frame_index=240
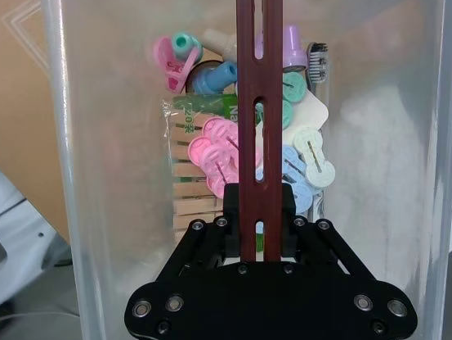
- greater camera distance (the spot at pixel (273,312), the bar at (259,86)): bar at (259,86)
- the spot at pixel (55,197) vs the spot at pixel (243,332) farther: spot at pixel (55,197)
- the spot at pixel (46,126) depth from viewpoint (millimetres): 450
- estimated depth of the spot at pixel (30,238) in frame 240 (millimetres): 697
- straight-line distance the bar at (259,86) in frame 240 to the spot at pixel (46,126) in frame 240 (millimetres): 409
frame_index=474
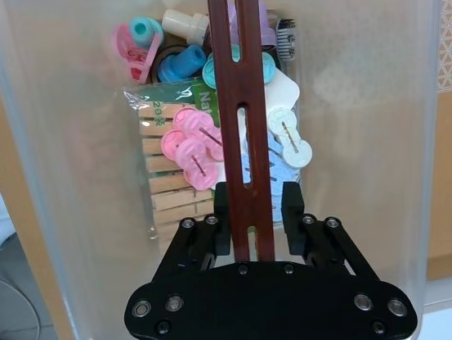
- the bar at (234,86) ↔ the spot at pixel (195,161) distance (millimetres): 118
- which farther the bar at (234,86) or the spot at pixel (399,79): spot at pixel (399,79)
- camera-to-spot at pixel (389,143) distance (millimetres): 322
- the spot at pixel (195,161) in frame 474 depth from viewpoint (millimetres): 251
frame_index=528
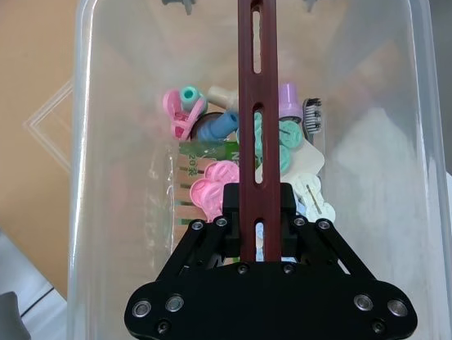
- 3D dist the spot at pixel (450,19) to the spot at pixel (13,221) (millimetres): 1404
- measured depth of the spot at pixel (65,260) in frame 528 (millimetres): 503
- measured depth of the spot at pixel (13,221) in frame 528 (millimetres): 506
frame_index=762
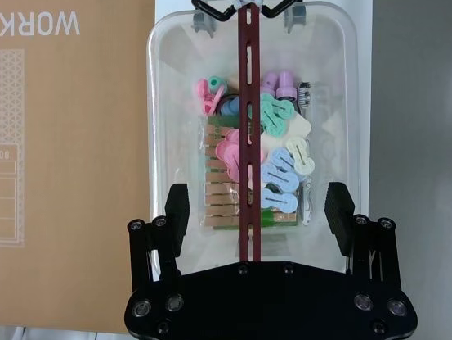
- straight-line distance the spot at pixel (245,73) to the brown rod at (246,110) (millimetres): 35
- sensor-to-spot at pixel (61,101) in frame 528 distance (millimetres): 516
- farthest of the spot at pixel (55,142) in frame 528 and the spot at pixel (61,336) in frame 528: spot at pixel (61,336) in frame 528
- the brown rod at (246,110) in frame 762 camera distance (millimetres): 295
